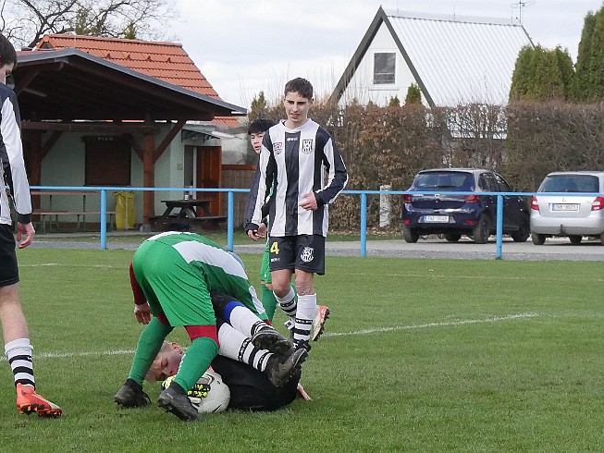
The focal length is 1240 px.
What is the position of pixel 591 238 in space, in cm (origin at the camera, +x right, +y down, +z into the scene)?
(637, 25, 2734)

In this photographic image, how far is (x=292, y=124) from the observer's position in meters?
8.51

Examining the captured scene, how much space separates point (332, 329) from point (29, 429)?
15.7 ft

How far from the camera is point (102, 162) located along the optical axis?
33.2 metres

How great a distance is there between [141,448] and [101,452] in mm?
194

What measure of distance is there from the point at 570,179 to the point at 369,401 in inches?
770

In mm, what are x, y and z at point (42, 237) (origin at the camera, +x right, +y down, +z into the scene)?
(-5434, 222, 26042)

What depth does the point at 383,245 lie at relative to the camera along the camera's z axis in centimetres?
2501

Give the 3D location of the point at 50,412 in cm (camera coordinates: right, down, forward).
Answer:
(-128, 95, 633)

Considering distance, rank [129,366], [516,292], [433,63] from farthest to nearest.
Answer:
[433,63], [516,292], [129,366]

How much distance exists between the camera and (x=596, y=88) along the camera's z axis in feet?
137

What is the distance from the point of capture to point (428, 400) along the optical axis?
6.95 m

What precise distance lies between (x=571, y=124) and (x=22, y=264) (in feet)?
53.0

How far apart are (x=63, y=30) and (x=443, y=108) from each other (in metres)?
35.1

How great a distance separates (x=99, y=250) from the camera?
22518 millimetres

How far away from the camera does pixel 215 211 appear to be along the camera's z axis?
106 ft

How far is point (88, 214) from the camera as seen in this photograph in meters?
30.5

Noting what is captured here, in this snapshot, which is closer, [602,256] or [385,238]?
[602,256]

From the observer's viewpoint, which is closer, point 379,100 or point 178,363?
point 178,363

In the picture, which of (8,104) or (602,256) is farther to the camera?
(602,256)

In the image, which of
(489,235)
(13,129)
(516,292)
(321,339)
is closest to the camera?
(13,129)

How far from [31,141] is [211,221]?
5.47 meters

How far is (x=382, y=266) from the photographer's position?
62.0ft
